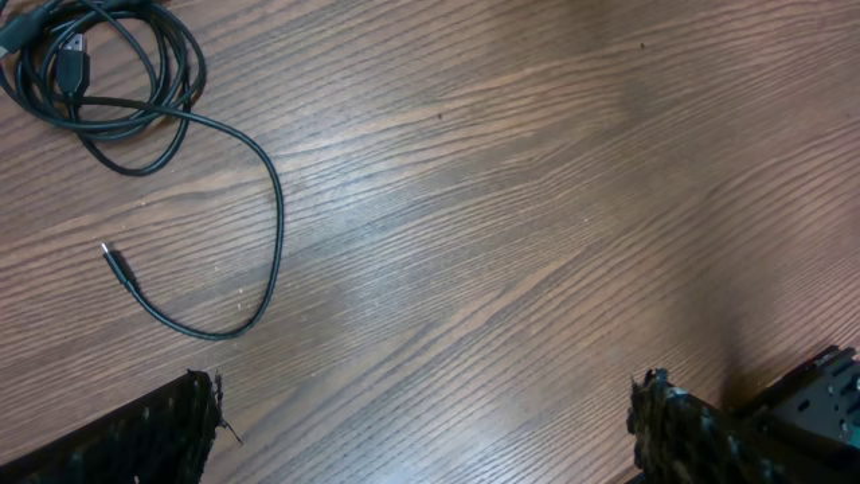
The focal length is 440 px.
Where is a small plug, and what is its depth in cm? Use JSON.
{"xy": [73, 59], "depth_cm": 28.5}
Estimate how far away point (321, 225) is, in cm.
32.7
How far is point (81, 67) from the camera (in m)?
0.29
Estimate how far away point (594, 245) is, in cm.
38.5
